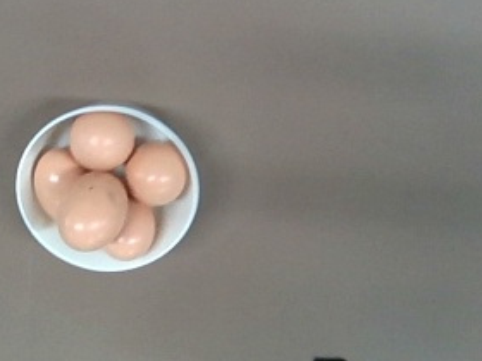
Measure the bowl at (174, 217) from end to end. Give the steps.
Physical span: about 12.1 cm
Edge pixels: (16, 187), (198, 187)
Span in pixels = 198 - 16 = 182 px
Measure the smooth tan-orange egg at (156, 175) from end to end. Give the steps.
Physical span: about 4.0 cm
Edge pixels: (156, 143), (156, 205)
Span in pixels = 205 - 143 = 62 px
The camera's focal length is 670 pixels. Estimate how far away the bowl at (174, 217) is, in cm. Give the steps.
Distance = focal length * physical span / span in pixels = 670 * 12.1 / 182 = 44.5 cm
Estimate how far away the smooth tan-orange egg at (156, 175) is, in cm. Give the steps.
Distance = focal length * physical span / span in pixels = 670 * 4.0 / 62 = 43.2 cm
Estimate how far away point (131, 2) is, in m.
0.438
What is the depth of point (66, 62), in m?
0.452
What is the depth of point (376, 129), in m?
0.468
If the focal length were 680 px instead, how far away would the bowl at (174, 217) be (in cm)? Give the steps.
Distance = focal length * physical span / span in pixels = 680 * 12.1 / 182 = 45.2 cm
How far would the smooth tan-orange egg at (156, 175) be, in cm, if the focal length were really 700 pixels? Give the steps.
Distance = focal length * physical span / span in pixels = 700 * 4.0 / 62 = 45.2 cm
